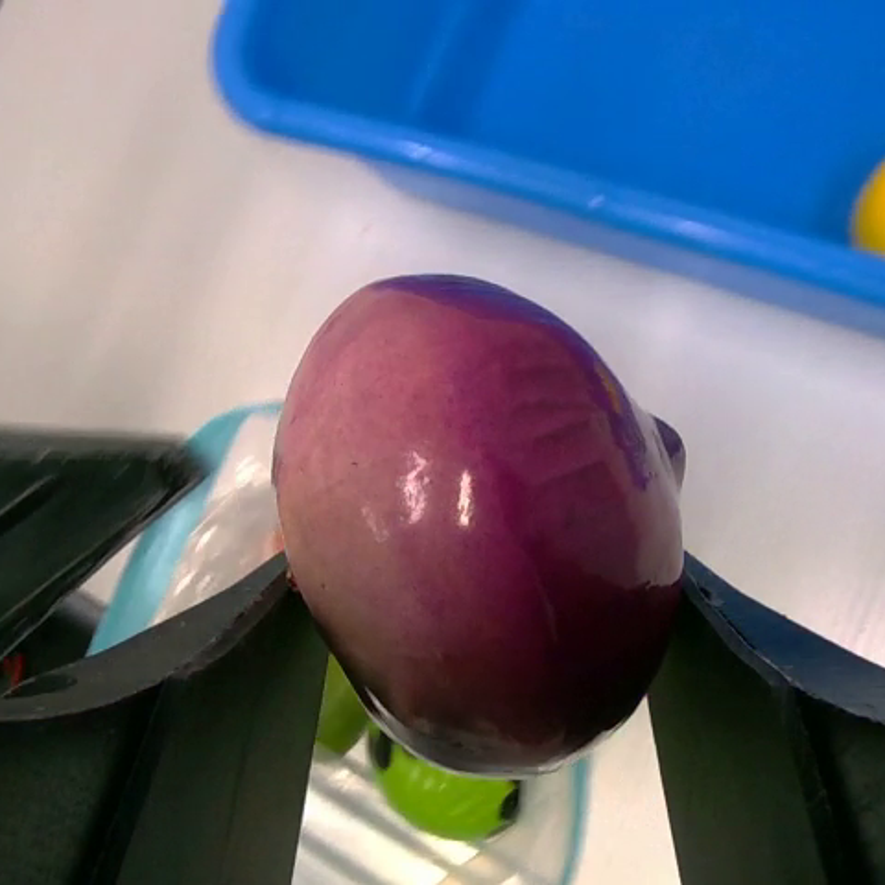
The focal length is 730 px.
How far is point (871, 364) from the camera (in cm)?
35.5
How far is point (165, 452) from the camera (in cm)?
19.8
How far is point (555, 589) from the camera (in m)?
0.089
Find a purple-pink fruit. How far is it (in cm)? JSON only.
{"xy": [478, 487], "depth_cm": 8.7}
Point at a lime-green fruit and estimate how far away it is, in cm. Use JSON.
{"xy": [450, 806], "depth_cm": 28.1}
